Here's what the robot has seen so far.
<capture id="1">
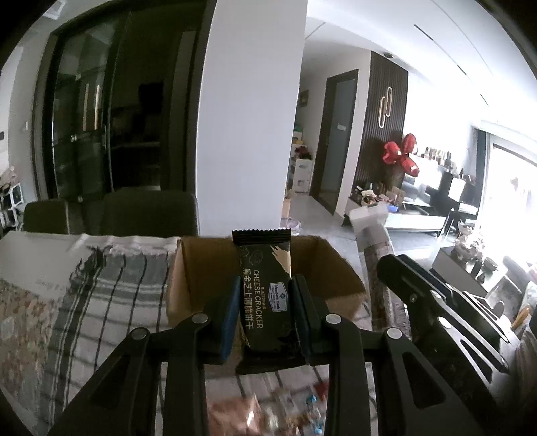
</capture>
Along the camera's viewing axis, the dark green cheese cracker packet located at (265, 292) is 4.7 inches out.
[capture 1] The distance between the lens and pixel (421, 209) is 94.6 inches.
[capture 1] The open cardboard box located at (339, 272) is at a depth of 11.3 inches.
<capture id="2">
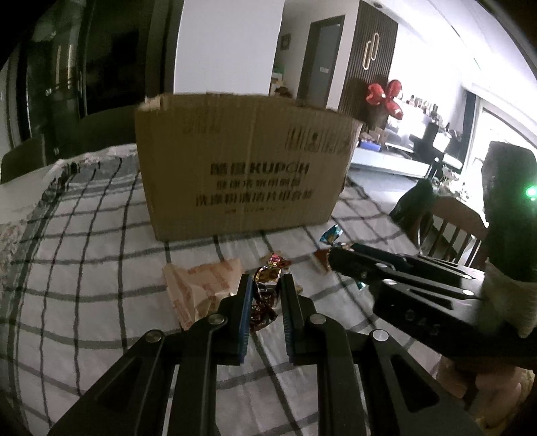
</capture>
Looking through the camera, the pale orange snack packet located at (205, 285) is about 6.0 inches away.
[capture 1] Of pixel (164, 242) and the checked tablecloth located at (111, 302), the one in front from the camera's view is the checked tablecloth located at (111, 302).
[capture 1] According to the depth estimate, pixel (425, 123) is 79.4 inches from the camera.
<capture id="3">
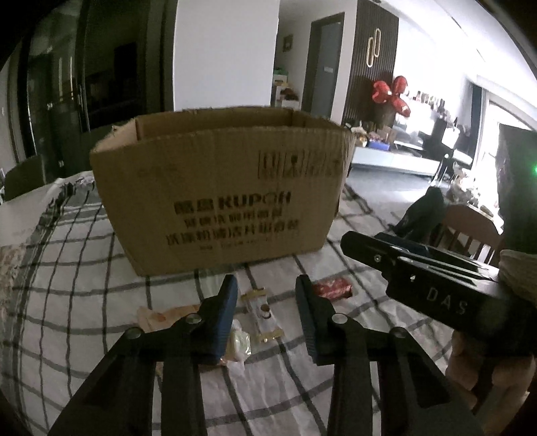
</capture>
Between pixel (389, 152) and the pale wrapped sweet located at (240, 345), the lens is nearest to the pale wrapped sweet located at (240, 345).
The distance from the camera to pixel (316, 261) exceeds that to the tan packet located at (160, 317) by 4.1 inches.
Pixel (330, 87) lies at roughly 86.1 inches from the camera.
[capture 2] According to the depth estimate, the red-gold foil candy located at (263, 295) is 4.8 inches from the camera.
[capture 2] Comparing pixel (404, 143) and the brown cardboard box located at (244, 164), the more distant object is pixel (404, 143).
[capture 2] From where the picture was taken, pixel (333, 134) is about 7.5 inches away.
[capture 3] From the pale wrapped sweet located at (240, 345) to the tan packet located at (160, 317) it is 2.8 inches.
